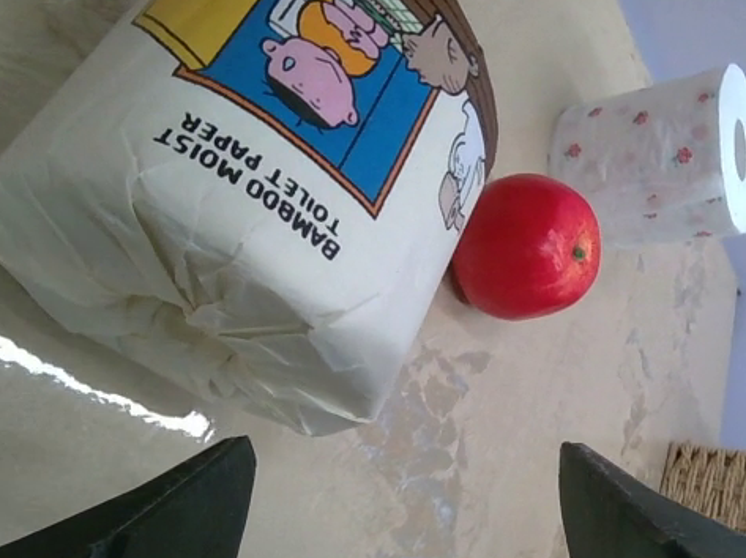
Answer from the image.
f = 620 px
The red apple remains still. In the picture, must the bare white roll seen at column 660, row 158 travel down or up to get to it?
down
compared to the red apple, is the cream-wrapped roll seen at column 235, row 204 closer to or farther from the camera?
closer
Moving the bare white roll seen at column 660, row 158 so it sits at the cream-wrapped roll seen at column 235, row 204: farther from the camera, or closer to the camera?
closer
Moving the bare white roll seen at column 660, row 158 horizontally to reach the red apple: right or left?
left
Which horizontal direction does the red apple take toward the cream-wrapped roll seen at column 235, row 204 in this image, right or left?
left
